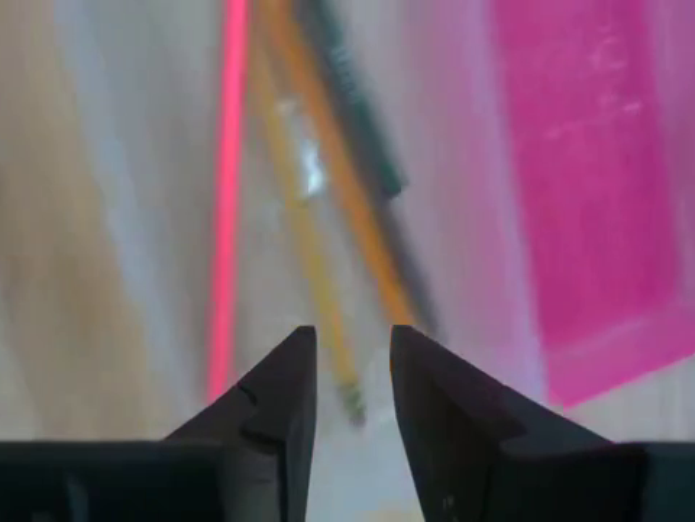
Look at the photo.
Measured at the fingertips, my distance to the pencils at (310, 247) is 0.083 m.
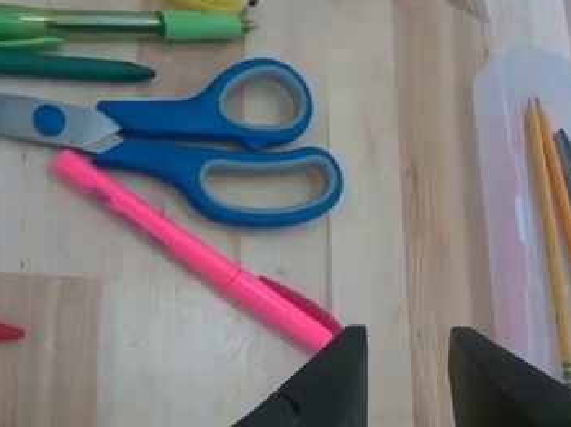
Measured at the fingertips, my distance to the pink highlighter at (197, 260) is 0.118 m.
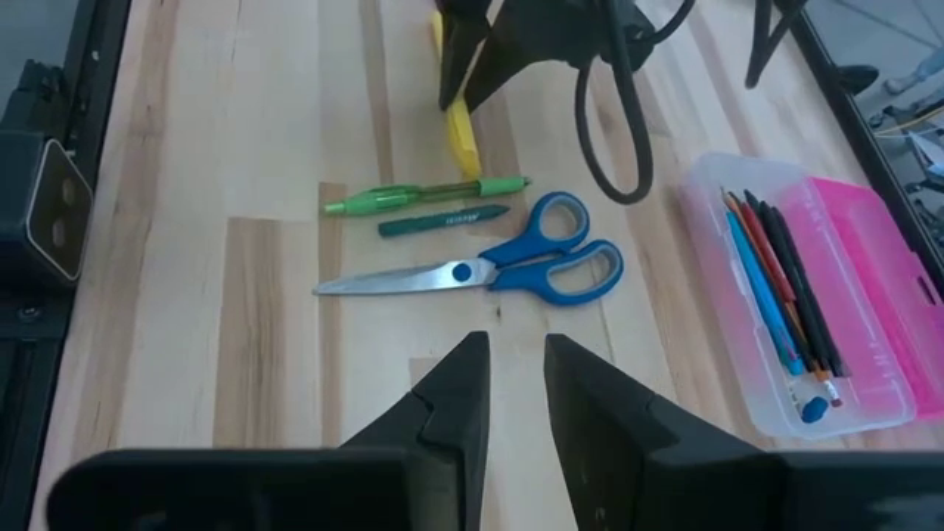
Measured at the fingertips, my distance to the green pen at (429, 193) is 0.194 m.
